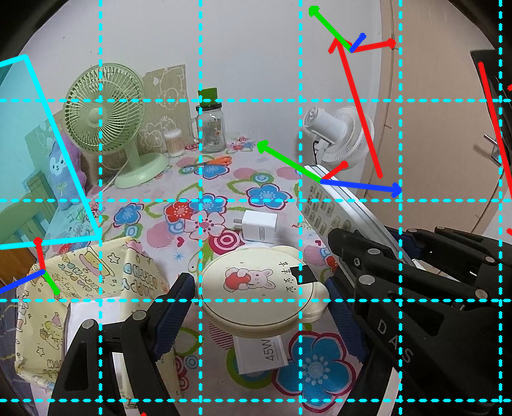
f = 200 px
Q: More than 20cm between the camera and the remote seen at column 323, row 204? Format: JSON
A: {"answer": false}
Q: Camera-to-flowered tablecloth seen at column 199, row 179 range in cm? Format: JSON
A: {"answer_cm": 42}
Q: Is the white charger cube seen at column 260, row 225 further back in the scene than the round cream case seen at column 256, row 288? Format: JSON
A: {"answer": true}
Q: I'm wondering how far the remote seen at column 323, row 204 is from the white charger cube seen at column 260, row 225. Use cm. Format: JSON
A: {"answer_cm": 13}
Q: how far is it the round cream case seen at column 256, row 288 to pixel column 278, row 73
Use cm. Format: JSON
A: {"answer_cm": 77}
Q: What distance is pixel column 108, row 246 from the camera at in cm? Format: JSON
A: {"answer_cm": 16}
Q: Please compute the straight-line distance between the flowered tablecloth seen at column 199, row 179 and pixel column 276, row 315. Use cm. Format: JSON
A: {"answer_cm": 39}
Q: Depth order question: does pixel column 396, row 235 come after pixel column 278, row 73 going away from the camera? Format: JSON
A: {"answer": false}
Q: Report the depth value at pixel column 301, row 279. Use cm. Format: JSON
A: {"answer_cm": 12}
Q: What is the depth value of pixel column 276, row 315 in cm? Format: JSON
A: {"answer_cm": 9}
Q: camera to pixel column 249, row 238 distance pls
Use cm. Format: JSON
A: {"answer_cm": 28}
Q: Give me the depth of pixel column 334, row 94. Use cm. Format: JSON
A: {"answer_cm": 74}
